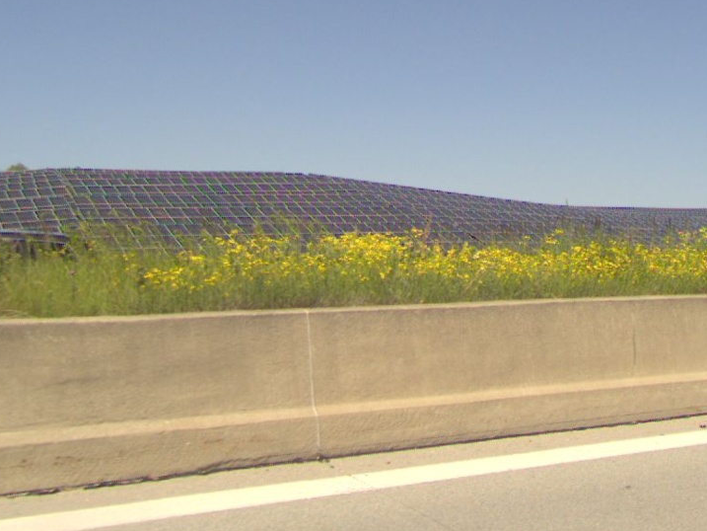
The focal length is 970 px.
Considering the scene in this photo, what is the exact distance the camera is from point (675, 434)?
6.86 meters

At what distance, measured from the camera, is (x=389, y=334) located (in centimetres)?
659

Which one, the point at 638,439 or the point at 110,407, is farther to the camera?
the point at 638,439

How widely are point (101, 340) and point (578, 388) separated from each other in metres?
3.49

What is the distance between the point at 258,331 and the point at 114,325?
90 cm

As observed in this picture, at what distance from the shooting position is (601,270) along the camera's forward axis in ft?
27.0

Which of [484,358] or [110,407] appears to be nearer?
[110,407]

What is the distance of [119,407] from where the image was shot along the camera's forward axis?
570 cm

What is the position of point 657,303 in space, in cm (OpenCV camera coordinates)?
(245, 29, 773)

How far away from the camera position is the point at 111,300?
6266 millimetres

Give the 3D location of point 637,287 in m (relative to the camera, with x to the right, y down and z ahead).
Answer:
(2.37, 0.18, 8.01)

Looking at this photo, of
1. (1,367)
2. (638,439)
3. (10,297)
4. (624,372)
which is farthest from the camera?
(624,372)

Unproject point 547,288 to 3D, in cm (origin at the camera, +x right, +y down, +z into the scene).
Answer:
(152, 17, 751)

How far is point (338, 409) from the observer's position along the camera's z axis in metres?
6.30

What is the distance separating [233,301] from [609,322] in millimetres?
2969

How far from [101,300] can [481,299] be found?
264 centimetres

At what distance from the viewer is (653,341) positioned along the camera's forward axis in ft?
25.1

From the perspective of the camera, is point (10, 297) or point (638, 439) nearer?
point (10, 297)

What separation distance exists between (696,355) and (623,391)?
0.91m

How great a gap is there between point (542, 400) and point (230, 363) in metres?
2.39

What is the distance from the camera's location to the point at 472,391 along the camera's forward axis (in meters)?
6.81

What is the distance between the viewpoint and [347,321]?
21.2 ft

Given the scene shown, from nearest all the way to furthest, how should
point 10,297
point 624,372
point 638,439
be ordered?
point 10,297, point 638,439, point 624,372
